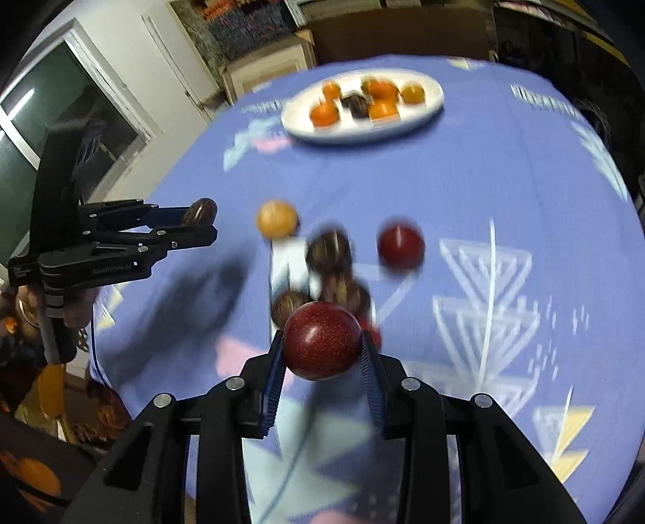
If the screen darkens row by row starting at the top, which of the orange fruit @ (325, 113) or the red fruit @ (321, 342) goes dark first?
the orange fruit
With two side-by-side cameras at this spot, which would have the smaller pixel offset between views: the dark fruit @ (287, 301) or the red fruit @ (321, 342)?
the dark fruit
A curtain is raised over the photo from its bottom edge. Which of the red fruit @ (321, 342) or the orange fruit @ (325, 113) gets covered first?
the red fruit
